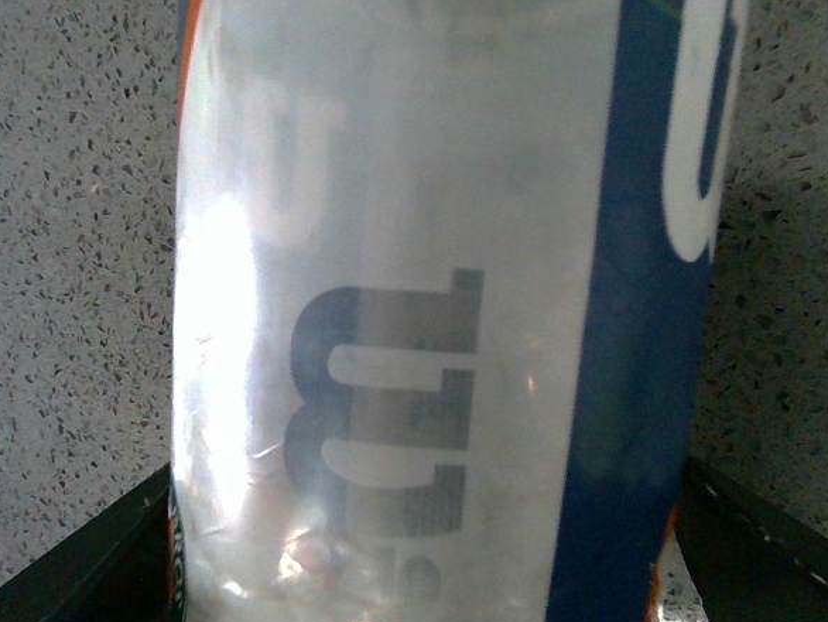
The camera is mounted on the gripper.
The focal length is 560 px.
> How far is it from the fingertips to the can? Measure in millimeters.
54
